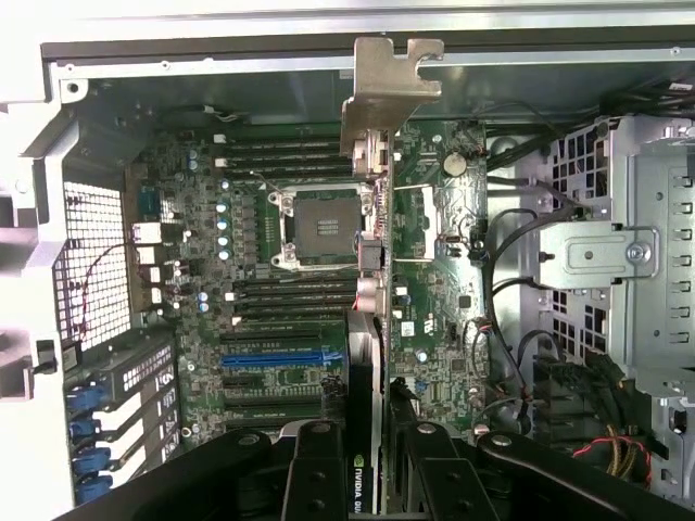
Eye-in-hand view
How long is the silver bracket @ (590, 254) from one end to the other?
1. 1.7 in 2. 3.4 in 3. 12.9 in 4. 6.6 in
2.
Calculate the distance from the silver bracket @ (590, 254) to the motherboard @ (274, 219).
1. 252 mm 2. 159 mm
1.
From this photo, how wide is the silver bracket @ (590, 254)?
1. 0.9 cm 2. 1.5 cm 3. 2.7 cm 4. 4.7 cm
4.
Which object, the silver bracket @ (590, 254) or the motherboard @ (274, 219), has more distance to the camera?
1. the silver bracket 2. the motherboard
2.
